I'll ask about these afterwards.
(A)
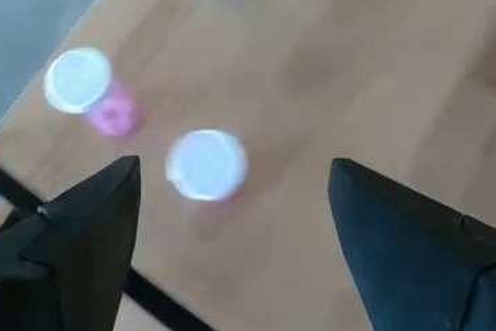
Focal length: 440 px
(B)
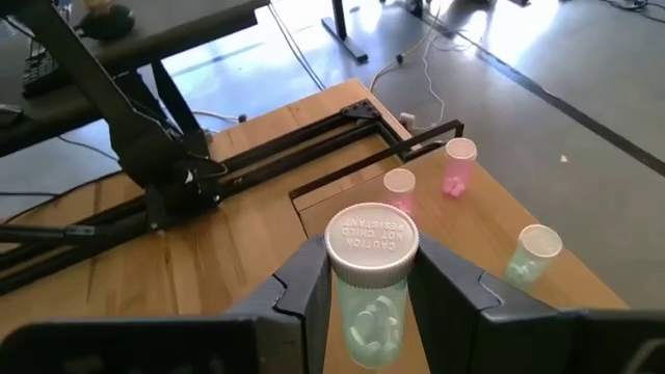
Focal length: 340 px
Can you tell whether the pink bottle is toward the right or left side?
right
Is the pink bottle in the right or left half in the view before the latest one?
left
